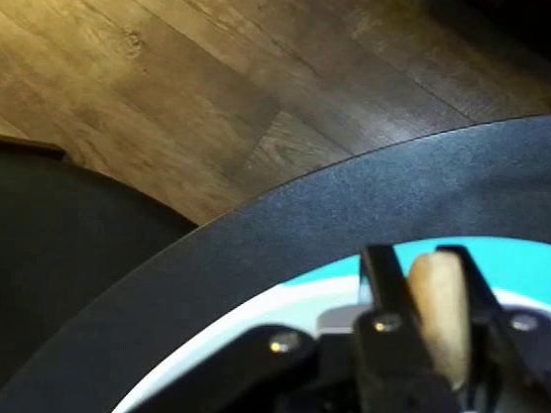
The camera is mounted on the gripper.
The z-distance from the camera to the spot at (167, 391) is 0.11 m.
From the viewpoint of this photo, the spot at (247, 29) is 1.23 m away.
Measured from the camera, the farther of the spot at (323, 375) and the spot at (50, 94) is the spot at (50, 94).
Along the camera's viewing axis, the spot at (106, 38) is 1.28 m out.
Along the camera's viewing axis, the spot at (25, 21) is 1.32 m out.
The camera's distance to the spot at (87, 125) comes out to 1.28 m.
